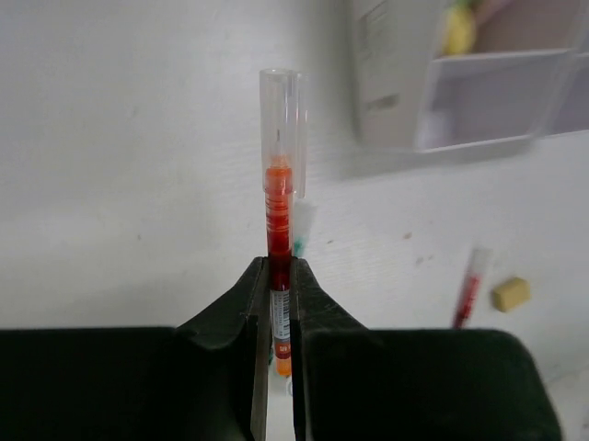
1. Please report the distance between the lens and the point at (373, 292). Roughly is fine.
302 millimetres
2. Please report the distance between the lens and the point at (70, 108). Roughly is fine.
211 millimetres
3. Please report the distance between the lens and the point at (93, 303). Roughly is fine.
235 millimetres
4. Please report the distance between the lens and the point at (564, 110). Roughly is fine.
273 millimetres
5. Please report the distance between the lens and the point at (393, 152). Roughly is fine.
284 millimetres
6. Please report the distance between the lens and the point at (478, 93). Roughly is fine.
266 millimetres
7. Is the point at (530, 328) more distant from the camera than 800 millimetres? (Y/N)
N
